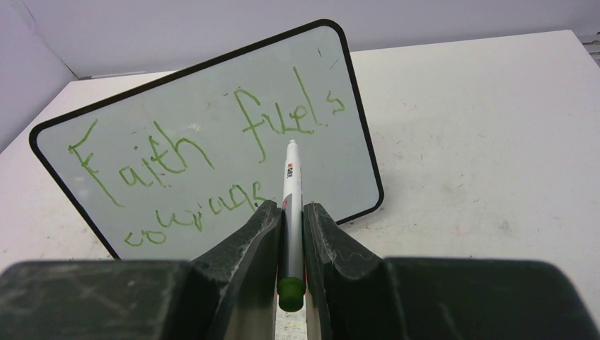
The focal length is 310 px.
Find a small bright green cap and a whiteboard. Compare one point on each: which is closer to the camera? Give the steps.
Small bright green cap: at (290, 285), depth ≈ 9.2 cm
Whiteboard: at (163, 159), depth ≈ 29.6 cm
Compare the depths: 9.2 < 29.6
Closer: small bright green cap
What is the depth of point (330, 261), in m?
0.074
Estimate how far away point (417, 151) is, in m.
0.422
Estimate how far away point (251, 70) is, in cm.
27.8
